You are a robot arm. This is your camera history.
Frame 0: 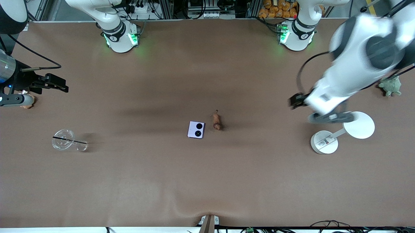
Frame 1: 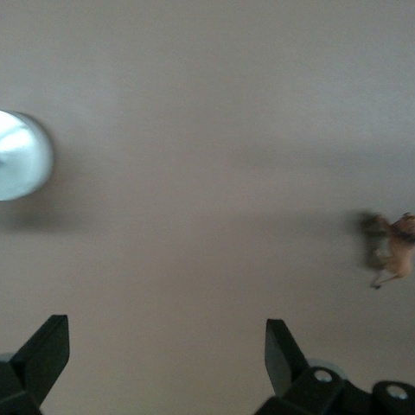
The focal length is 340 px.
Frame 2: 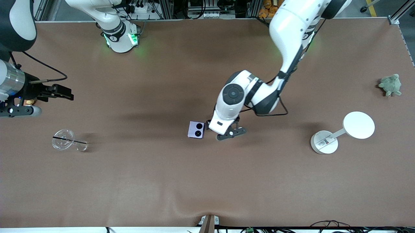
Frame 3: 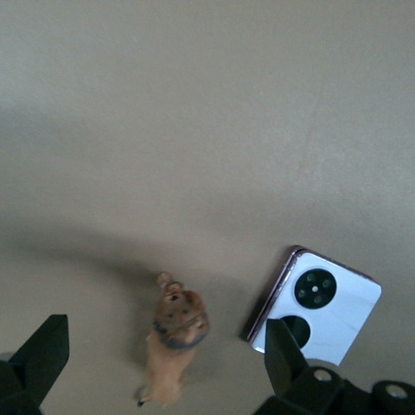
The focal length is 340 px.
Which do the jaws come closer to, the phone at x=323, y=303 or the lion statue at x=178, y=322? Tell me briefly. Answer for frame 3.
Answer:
The closer one is the lion statue.
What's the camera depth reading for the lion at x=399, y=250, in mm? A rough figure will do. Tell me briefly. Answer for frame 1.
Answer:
Roughly 439 mm from the viewpoint.
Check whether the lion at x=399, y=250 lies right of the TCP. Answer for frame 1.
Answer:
Yes.
